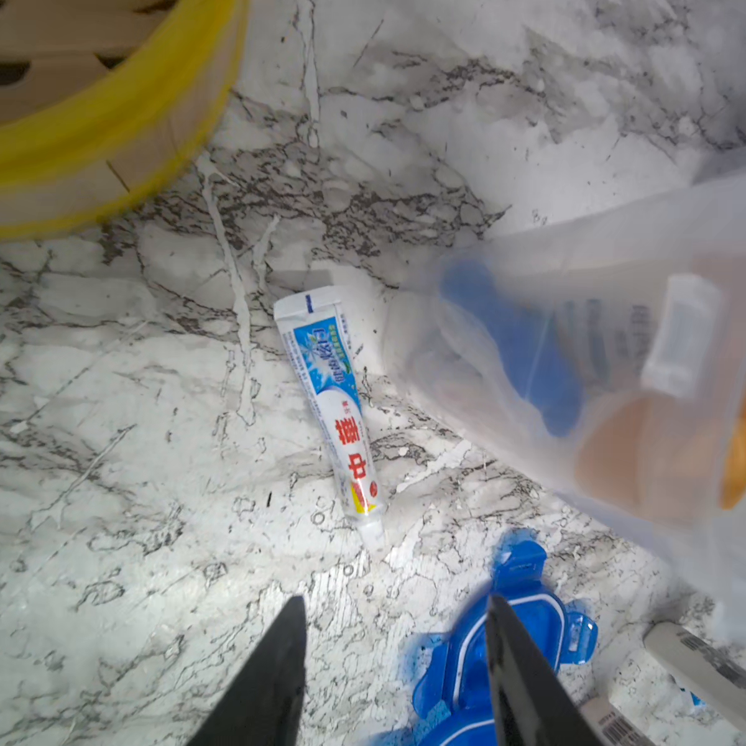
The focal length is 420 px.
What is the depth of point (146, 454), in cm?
14.8
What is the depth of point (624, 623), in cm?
28.6
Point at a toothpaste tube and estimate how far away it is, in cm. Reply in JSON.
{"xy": [309, 317], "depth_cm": 15.2}
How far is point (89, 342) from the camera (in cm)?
13.6
